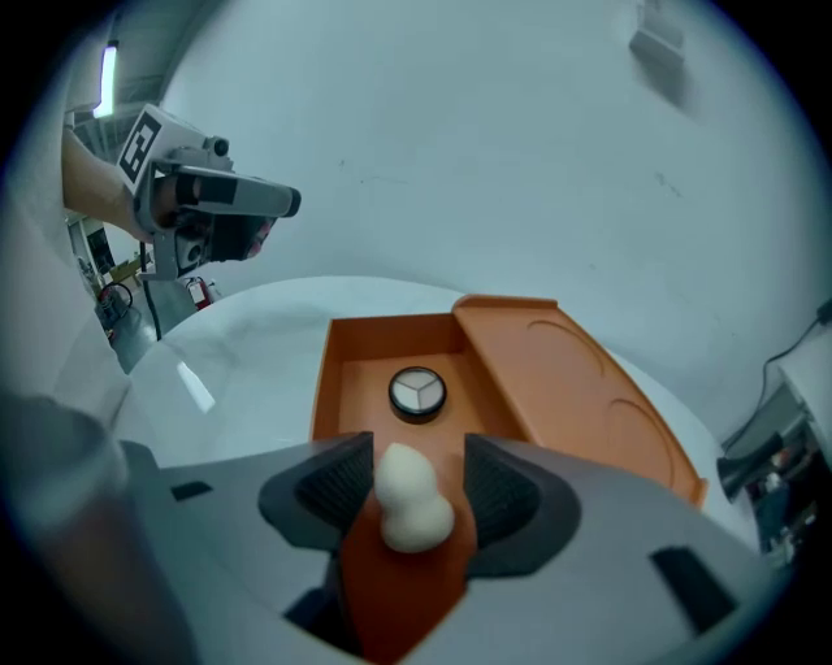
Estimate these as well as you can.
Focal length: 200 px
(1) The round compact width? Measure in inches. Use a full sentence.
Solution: The round compact is roughly 1.8 inches across.
